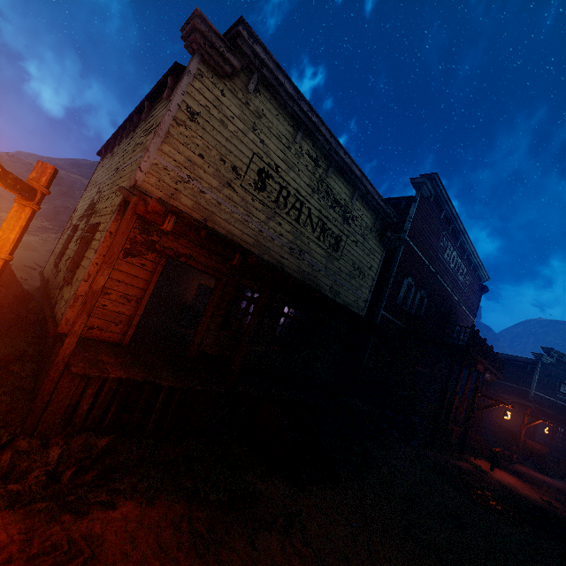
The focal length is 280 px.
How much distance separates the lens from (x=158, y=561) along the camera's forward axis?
9.36 ft

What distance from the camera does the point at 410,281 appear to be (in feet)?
50.0

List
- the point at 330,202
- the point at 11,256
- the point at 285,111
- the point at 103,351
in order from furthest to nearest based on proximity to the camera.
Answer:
1. the point at 330,202
2. the point at 285,111
3. the point at 103,351
4. the point at 11,256

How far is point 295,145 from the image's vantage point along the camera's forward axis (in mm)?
8609

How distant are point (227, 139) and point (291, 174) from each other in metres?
2.26

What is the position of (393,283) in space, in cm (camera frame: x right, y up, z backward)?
(555, -2, -1416)

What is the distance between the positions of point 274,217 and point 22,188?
244 inches

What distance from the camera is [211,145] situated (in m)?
6.89

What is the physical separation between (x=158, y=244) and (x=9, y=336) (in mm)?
4309

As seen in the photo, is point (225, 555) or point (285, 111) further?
point (285, 111)

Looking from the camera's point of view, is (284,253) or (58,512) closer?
(58,512)

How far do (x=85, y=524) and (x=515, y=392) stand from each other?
3138 cm

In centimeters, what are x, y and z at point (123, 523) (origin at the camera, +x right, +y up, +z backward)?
(-176, -265, -313)

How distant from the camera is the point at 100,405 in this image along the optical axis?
4359 millimetres

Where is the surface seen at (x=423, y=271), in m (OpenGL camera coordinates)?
(8.05, 0.63, -16.25)

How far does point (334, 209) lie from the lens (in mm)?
10219

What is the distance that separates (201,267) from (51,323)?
3167 mm

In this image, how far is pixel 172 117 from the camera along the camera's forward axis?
6.19 metres

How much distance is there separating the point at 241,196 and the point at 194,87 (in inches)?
102

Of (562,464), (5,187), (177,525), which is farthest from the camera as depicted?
(562,464)

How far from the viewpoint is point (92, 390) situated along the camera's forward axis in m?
4.27

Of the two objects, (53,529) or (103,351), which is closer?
(53,529)

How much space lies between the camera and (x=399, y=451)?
10156 mm
